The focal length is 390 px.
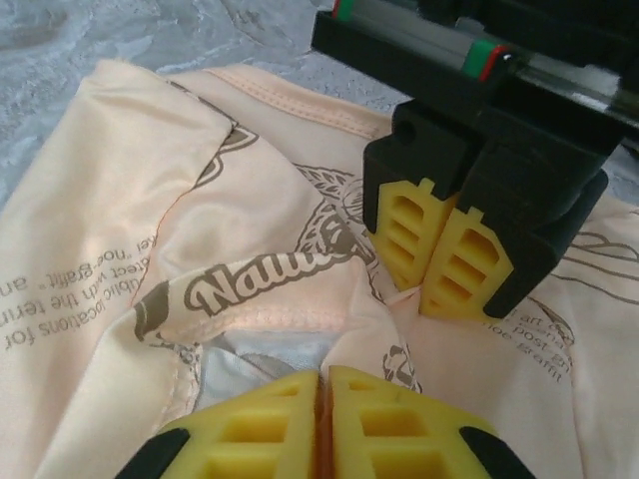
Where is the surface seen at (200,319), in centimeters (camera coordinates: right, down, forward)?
(-3.5, 2.3, 11.4)

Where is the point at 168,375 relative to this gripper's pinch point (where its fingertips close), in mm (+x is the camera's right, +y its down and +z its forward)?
(-43, 2, 13)

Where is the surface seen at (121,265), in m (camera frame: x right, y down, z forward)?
(-0.063, 0.008, 0.123)

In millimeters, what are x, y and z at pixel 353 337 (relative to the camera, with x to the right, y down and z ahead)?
(10, 29, 116)

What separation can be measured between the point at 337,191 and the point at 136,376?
0.332ft

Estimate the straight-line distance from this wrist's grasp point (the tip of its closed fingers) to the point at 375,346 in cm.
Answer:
2.8

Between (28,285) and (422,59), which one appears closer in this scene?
(422,59)

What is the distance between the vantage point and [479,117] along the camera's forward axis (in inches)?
2.97

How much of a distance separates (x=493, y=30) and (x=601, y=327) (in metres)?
0.14

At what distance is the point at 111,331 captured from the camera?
0.342 ft

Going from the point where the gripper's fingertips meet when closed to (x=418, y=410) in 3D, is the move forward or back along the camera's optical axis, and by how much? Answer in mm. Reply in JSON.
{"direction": "back", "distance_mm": 23}

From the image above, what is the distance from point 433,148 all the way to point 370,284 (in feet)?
0.19

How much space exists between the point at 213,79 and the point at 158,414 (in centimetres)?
13.8

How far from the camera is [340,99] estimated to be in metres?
0.20

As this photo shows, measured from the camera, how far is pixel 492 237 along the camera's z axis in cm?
9.1

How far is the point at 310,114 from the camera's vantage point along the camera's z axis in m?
0.18

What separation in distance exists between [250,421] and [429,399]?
3.4 centimetres

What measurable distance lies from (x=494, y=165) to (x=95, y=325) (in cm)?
11.6

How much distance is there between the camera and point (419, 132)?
90 mm

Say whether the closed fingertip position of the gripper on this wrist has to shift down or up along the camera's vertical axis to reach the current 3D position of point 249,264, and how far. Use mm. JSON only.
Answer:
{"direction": "up", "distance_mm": 28}

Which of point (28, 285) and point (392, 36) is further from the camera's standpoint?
point (28, 285)

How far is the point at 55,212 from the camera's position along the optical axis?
12.1 cm

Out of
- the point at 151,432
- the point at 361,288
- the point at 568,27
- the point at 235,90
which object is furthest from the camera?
the point at 235,90

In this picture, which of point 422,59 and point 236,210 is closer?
point 422,59

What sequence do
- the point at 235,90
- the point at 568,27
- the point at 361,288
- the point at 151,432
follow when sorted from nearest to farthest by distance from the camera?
1. the point at 568,27
2. the point at 151,432
3. the point at 361,288
4. the point at 235,90

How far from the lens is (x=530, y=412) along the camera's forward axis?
0.434ft

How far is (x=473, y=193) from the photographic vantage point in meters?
0.09
